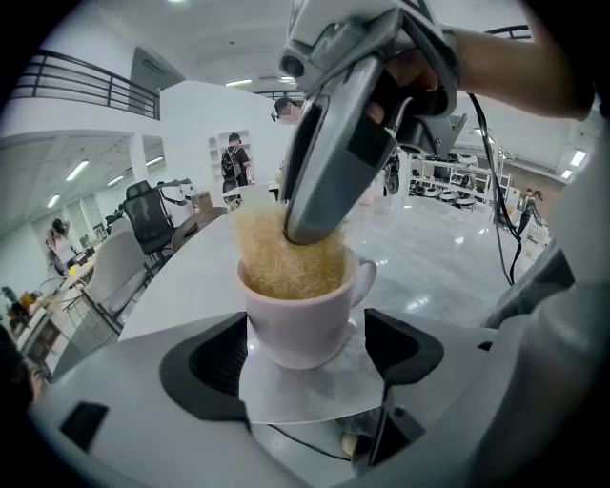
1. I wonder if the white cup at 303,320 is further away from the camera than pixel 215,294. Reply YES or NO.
NO
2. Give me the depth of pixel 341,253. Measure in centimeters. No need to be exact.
About 10 cm
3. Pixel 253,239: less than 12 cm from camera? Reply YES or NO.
YES
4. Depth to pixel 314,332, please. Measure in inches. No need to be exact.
About 3 in
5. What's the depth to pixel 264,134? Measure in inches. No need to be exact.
About 102 in
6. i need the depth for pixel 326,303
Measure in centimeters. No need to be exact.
About 7 cm
